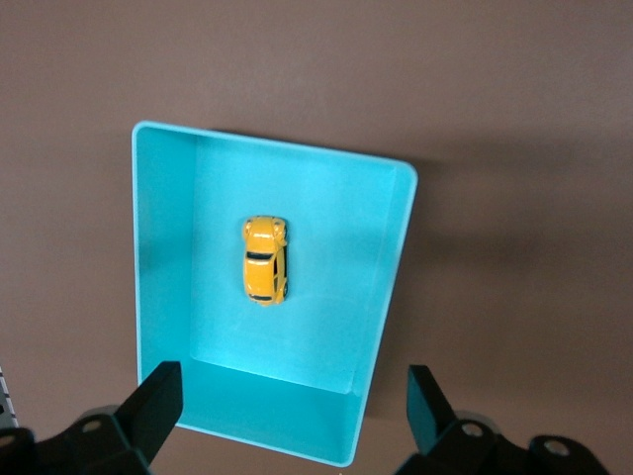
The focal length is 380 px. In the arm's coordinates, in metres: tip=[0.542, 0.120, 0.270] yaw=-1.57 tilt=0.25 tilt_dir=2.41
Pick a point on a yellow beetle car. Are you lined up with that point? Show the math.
Yellow beetle car: pixel (262, 232)
Spot straight below the gripper: (351, 231)
Gap right in the picture ≈ -0.094 m
Gap up in the picture ≈ 0.003 m
Picture right, in the arm's axes = (cos(yaw), sin(yaw)) = (cos(-1.57), sin(-1.57)) = (0.001, -1.000)
Picture up, in the arm's axes = (-sin(yaw), cos(yaw)) = (1.000, 0.001)
Move = gap right × picture right + gap up × picture up = -0.094 × (0.001, -1.000) + 0.003 × (1.000, 0.001) = (0.003, 0.094) m
New position = tip + move = (0.542, 0.120) + (0.003, 0.094) = (0.545, 0.214) m
Length of the move = √(0.003² + 0.094²) = 0.094 m
Lined up (within 0.02 m)? 0.094 ≥ 0.02, so no
